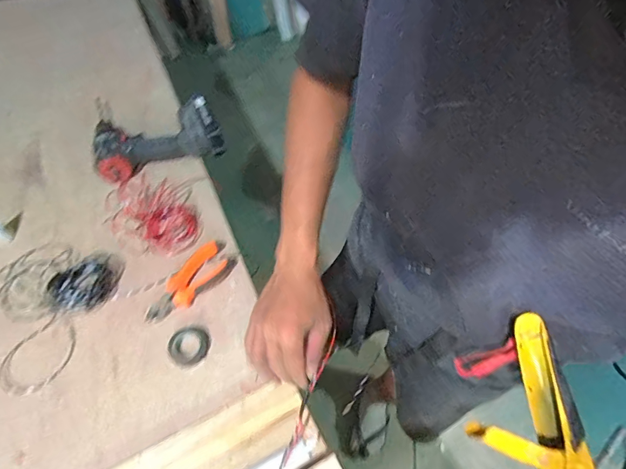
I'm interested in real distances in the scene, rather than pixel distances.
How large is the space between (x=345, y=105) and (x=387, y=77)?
0.544ft

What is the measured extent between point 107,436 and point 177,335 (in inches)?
5.92

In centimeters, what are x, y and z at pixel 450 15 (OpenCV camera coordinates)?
(7.7, -12.3, 21.9)

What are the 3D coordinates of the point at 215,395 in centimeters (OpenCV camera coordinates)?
(-13.3, 21.8, 50.8)

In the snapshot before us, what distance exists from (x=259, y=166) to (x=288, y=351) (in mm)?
1201

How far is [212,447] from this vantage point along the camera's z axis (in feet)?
1.538

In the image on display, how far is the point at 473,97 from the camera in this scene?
23.5cm

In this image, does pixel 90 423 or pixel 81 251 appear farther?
pixel 81 251

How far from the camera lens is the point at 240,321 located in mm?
576

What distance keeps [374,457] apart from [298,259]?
3.602ft

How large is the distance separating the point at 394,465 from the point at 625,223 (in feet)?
4.203

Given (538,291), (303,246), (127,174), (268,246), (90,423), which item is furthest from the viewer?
(268,246)

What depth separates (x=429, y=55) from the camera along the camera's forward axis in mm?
241

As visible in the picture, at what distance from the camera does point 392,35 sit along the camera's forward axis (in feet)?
0.823

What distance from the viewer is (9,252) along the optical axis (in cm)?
61.7

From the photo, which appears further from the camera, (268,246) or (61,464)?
(268,246)

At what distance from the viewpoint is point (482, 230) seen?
30.9 centimetres

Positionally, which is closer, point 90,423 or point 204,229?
point 90,423

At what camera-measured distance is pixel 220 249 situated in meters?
0.631

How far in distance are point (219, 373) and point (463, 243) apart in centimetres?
37.4

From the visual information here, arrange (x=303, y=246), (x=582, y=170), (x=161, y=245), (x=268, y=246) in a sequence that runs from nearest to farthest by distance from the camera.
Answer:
(x=582, y=170)
(x=303, y=246)
(x=161, y=245)
(x=268, y=246)

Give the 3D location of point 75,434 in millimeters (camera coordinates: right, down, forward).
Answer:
(-311, 262, 483)

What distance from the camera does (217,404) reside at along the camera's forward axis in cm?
50.2
